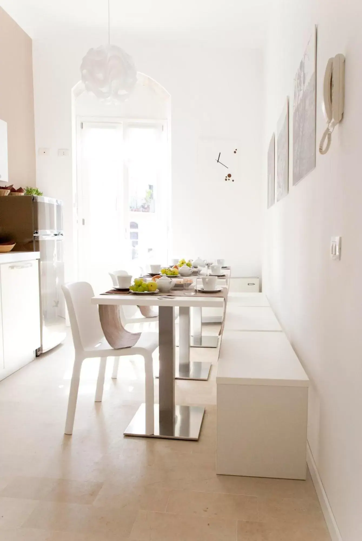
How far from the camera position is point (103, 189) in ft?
18.5

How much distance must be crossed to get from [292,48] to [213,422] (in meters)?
2.37

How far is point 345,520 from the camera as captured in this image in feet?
4.59

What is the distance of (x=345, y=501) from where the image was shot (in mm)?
1411

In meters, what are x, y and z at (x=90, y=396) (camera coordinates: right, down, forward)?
(-0.60, 0.84, 2.89)

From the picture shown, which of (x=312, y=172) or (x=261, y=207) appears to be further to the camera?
(x=261, y=207)

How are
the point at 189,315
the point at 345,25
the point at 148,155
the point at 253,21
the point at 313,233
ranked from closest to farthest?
the point at 345,25
the point at 313,233
the point at 189,315
the point at 253,21
the point at 148,155

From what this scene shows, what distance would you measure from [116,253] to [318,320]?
408 centimetres

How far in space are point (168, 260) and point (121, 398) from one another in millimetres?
2982

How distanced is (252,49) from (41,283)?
3.70 metres

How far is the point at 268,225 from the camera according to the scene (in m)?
4.40

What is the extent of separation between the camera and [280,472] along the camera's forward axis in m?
1.90

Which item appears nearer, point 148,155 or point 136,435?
point 136,435

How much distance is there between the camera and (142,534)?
156 cm

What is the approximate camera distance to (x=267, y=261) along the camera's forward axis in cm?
450

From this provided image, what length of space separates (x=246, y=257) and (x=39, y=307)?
261cm

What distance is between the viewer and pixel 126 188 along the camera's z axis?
566 centimetres

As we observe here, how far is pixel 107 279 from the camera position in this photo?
5770 mm

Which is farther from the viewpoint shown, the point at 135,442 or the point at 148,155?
the point at 148,155

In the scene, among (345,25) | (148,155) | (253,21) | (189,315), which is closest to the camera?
(345,25)

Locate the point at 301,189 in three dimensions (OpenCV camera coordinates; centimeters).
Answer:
(66, -44, 238)

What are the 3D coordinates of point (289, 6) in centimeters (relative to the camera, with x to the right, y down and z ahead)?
(73, -177, 291)

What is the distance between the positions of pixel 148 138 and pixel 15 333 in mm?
3291
